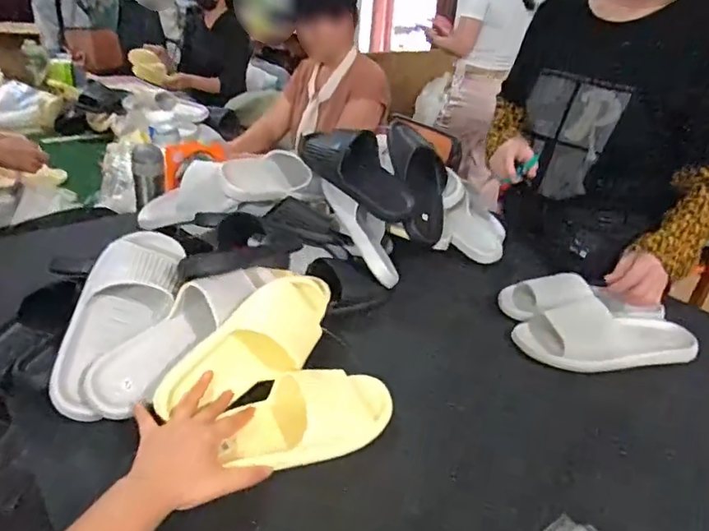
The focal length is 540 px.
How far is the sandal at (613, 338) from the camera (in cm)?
79.4
